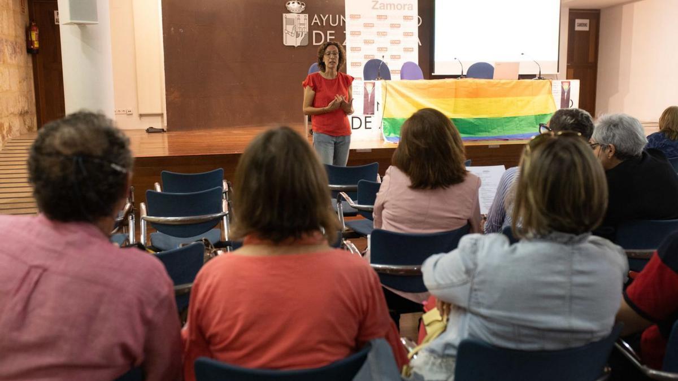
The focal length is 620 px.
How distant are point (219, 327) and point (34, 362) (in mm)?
383

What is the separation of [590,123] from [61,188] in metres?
2.59

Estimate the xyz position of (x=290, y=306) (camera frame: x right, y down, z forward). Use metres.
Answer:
(-0.11, 0.26, 1.37)

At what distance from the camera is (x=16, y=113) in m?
8.27

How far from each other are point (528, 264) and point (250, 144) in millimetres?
729

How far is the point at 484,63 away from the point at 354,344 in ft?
28.2

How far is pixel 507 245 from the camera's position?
148 centimetres

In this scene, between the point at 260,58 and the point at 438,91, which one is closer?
the point at 438,91

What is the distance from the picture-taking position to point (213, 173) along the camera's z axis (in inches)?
180

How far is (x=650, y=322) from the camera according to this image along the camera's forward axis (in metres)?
1.80

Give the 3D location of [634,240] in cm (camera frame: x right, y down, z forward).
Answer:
(129, 22, 270)

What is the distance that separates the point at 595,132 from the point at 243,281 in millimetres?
2088

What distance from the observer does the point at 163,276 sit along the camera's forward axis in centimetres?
135

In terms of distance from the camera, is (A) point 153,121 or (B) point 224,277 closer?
(B) point 224,277

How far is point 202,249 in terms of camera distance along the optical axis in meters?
2.31

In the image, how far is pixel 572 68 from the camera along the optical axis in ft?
43.5

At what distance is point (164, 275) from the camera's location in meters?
1.36

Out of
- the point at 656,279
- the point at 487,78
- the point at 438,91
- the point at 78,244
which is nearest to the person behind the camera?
the point at 78,244

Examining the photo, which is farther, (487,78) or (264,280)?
(487,78)

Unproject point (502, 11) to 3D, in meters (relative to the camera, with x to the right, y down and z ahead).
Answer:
(2.81, -3.10, 10.68)

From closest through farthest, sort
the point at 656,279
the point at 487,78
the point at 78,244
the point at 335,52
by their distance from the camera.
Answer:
the point at 78,244 → the point at 656,279 → the point at 335,52 → the point at 487,78

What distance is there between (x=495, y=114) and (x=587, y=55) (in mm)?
7088

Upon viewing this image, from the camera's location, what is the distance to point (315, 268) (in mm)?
1407
